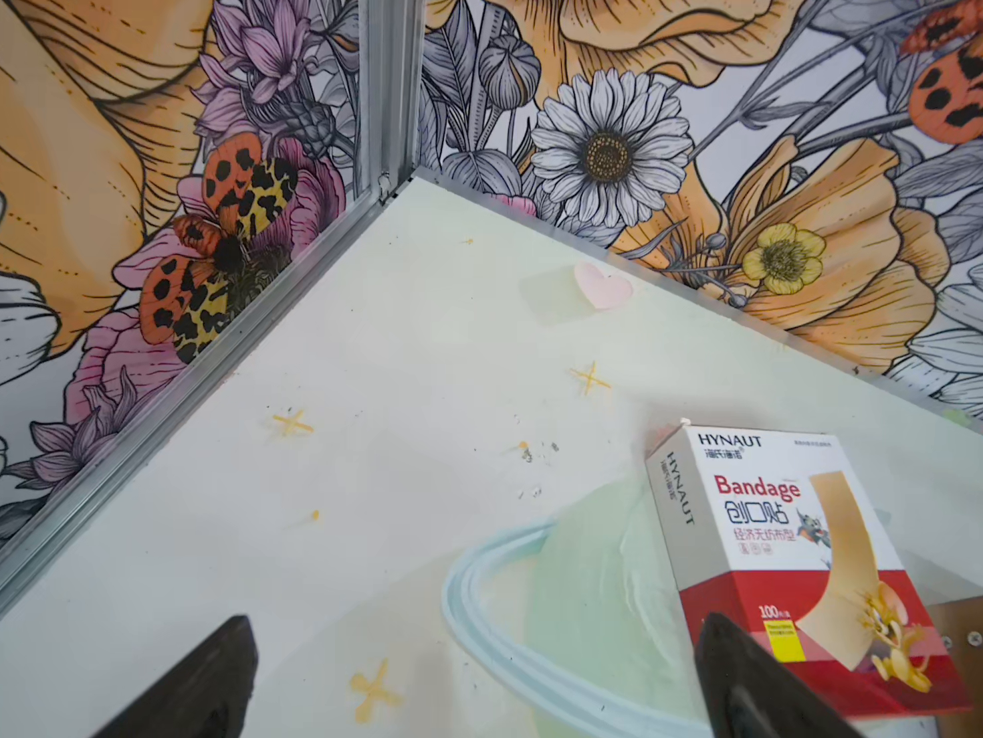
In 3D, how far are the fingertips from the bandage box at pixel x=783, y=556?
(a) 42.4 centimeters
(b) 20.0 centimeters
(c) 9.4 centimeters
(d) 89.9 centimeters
b
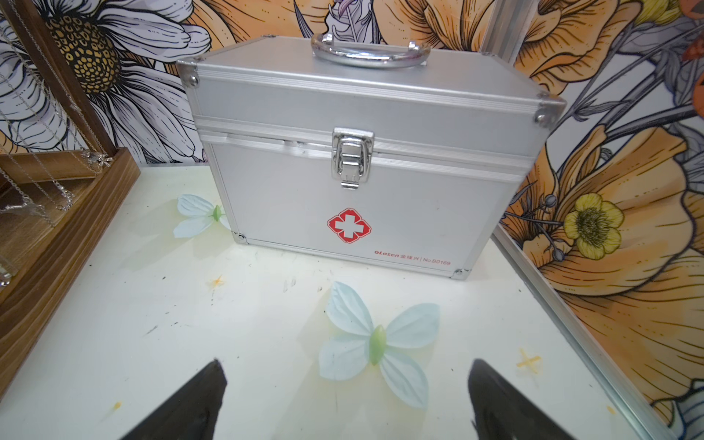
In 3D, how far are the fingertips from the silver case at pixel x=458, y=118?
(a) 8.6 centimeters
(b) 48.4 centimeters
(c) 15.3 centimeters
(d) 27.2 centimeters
c
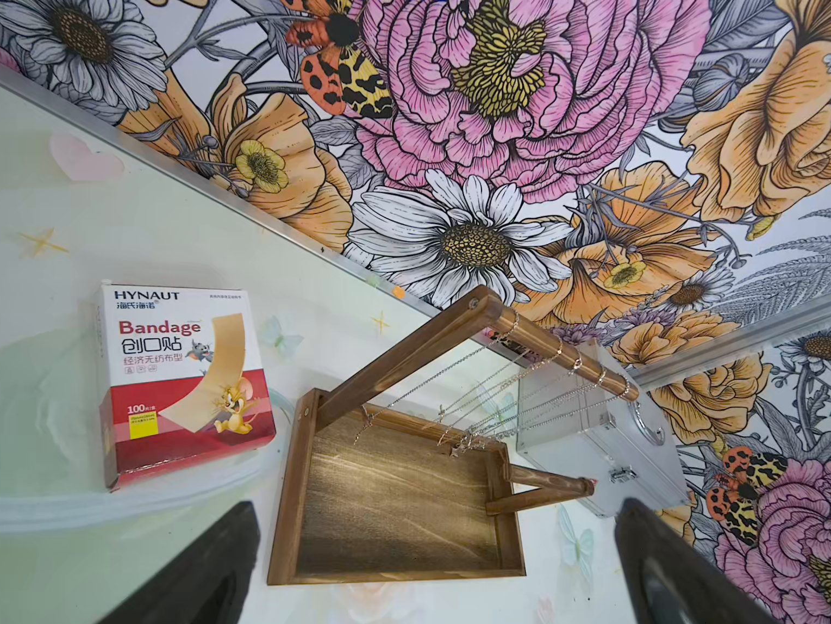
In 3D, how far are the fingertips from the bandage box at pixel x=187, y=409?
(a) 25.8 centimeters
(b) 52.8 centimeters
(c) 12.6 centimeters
a
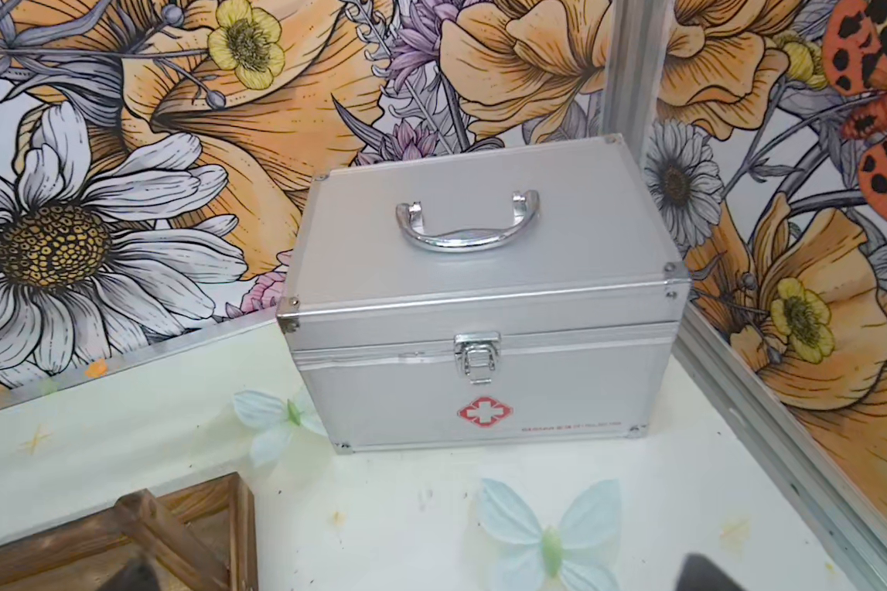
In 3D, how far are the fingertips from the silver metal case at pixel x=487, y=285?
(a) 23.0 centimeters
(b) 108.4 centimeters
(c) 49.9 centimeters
a
